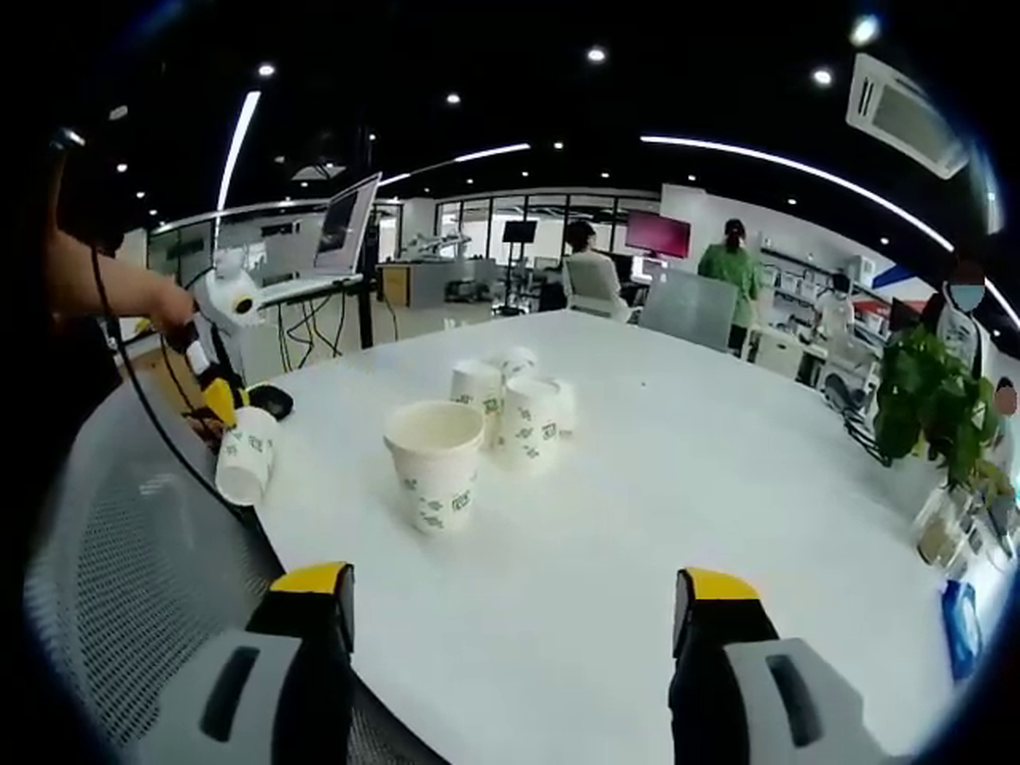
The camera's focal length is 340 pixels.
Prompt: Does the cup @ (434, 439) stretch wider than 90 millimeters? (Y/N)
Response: N.

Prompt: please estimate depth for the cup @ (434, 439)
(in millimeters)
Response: About 257 millimeters from the camera.

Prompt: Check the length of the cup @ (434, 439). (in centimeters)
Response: It's about 10.4 centimeters long.

